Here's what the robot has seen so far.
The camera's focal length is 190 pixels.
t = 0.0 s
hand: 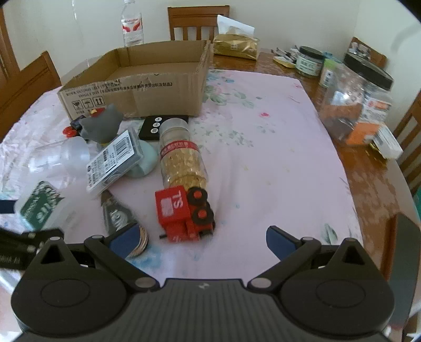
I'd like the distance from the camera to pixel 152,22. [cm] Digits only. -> 97.1
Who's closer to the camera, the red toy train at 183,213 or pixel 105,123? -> red toy train at 183,213
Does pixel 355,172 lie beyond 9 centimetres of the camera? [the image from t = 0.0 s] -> Yes
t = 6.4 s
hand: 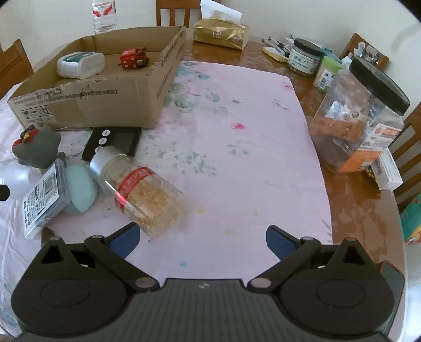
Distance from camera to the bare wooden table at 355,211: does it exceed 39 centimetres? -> No
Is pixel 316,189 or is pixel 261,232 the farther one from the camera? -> pixel 316,189
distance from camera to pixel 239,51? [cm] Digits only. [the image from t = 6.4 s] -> 40.1
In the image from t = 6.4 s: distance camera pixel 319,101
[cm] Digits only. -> 31.4
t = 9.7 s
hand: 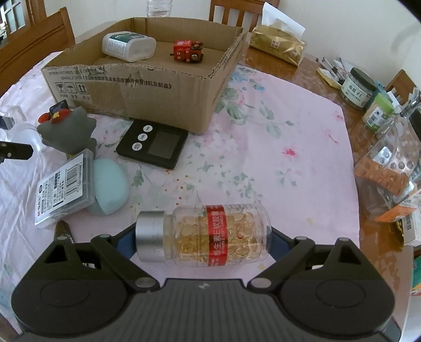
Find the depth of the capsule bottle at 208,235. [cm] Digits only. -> 11.2
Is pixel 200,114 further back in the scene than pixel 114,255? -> Yes
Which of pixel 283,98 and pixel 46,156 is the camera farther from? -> pixel 283,98
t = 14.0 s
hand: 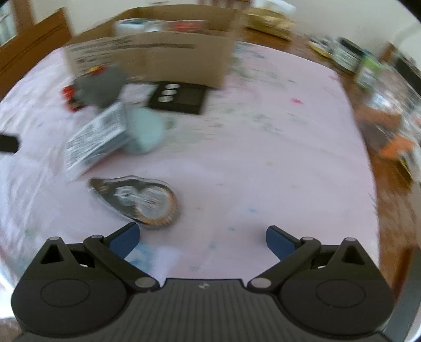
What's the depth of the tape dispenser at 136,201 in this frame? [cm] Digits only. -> 15.5
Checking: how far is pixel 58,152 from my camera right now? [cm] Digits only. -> 18.6
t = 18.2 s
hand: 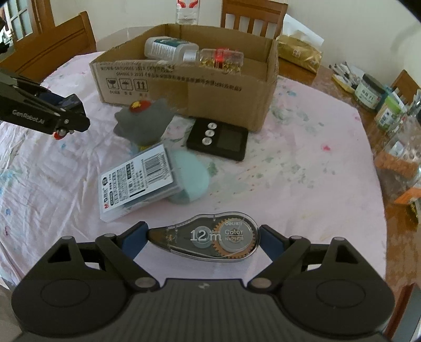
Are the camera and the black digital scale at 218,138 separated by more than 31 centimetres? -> No
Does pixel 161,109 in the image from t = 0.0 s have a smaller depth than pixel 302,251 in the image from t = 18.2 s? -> No
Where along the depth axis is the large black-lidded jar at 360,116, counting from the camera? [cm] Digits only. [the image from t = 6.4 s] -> 16.2
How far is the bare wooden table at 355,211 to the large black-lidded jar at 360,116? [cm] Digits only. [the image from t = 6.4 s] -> 12.0
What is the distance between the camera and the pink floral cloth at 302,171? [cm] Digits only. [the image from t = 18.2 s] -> 21.9
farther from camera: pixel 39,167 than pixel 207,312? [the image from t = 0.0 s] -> Yes
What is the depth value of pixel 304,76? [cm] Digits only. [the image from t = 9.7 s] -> 35.1
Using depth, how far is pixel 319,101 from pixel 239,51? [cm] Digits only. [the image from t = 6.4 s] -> 23.2
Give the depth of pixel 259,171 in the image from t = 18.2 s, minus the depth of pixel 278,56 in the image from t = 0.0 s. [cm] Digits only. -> -31.3
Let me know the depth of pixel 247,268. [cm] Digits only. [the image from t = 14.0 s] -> 13.7
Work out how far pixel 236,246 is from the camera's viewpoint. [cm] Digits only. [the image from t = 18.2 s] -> 12.8
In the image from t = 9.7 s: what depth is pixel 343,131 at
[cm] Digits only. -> 26.4
